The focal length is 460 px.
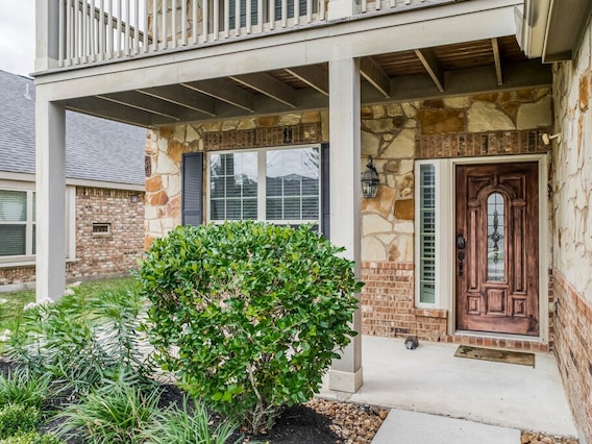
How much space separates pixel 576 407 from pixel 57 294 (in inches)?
192

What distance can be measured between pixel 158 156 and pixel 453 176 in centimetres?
420

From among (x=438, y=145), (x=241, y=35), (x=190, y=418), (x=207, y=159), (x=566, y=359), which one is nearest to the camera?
(x=190, y=418)

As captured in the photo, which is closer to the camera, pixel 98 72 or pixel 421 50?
pixel 421 50

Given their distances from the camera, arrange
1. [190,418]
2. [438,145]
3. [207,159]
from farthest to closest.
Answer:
[207,159], [438,145], [190,418]

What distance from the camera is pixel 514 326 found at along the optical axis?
16.1ft

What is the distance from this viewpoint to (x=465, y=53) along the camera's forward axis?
4.26 meters

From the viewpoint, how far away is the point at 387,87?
4917 mm

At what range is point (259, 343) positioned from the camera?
2.45 meters

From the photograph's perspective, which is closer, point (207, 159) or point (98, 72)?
point (98, 72)

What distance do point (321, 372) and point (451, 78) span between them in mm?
3518

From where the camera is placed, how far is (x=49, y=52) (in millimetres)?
5010

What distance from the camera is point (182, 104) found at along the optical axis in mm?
5461

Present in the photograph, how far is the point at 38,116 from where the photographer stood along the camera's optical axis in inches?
202

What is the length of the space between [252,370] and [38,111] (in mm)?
4225

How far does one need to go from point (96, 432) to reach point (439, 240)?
386cm

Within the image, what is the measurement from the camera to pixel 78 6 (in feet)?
16.4

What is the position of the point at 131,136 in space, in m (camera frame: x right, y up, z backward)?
(-5.28, 2.77, -14.77)

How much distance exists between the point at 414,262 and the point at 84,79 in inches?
163

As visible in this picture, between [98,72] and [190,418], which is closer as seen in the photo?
[190,418]

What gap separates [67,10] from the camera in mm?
4980

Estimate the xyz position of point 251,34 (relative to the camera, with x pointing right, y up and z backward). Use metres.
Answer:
(-0.39, 1.65, -4.04)

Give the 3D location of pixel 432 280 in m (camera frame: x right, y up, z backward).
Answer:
(1.56, -0.67, -5.20)
